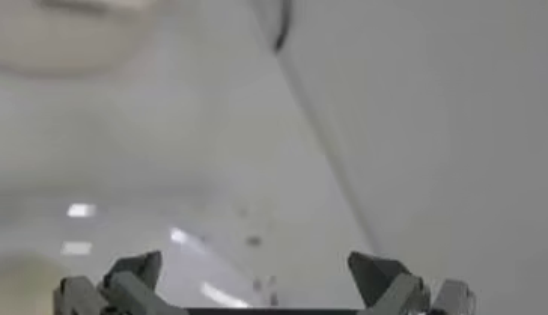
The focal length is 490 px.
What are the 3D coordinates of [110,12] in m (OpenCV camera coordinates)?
(-0.145, -0.127, 0.421)

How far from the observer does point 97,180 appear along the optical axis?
36.6 cm

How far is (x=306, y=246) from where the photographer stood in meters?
0.452

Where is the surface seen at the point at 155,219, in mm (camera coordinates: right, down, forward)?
(-92, 47, 375)

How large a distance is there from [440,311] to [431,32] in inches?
16.20

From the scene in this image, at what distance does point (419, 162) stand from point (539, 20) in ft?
0.562

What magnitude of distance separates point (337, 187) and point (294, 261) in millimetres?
103

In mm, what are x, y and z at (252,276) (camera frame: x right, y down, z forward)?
(-18, 95, 397)

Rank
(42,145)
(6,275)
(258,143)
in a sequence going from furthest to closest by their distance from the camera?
(258,143), (42,145), (6,275)

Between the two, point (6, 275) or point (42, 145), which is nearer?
point (6, 275)

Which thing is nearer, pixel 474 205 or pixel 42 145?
pixel 42 145

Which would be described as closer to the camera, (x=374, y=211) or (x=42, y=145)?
(x=42, y=145)

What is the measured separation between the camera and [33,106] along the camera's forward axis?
1.244 feet

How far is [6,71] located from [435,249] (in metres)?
0.426

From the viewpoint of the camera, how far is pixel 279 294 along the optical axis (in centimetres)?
40.4

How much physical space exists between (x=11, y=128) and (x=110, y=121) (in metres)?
0.079

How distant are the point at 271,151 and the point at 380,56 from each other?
0.183m

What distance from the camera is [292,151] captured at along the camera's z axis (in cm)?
50.0

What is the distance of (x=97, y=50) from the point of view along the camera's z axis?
43.6 cm

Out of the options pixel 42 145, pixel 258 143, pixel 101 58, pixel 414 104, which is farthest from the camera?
pixel 414 104

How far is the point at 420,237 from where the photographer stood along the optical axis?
51.5 centimetres

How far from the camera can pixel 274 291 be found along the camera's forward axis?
1.326 ft

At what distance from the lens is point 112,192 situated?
14.35 inches
